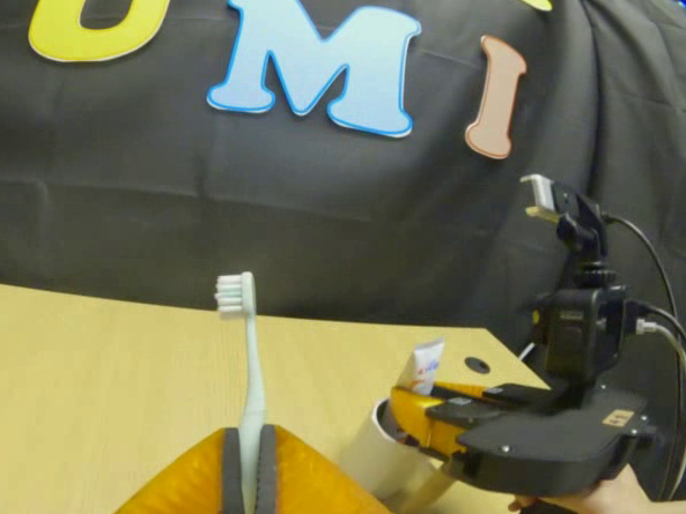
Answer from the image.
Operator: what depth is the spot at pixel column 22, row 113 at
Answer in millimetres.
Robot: Around 463 mm.
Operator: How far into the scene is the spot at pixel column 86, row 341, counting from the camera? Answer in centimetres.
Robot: 41.7 cm or so.
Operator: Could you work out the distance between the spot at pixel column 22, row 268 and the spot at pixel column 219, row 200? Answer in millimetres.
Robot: Around 448 mm, point to point.
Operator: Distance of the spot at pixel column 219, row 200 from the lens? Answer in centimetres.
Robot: I'd estimate 65.3 cm.
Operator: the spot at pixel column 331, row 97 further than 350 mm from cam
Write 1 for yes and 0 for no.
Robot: 1
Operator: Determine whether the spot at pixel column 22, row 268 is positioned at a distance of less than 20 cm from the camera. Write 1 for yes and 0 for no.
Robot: 0
